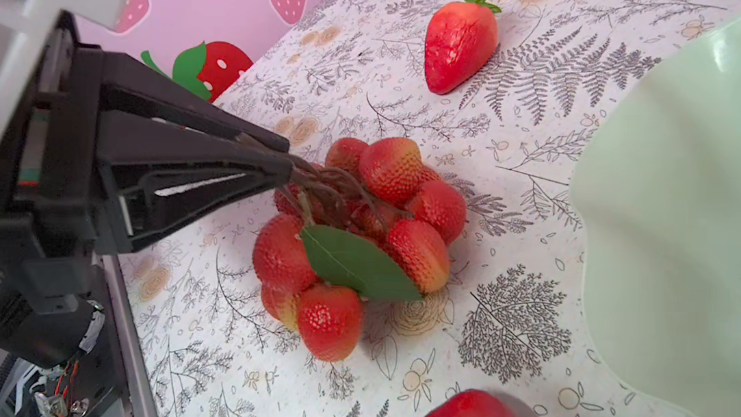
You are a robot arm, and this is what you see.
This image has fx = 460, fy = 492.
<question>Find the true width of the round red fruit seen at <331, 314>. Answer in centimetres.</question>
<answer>3.3 cm</answer>
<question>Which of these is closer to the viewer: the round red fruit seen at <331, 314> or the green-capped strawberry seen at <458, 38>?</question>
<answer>the round red fruit</answer>
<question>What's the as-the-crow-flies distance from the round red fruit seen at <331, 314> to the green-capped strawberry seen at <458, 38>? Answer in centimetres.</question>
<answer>24.7 cm</answer>
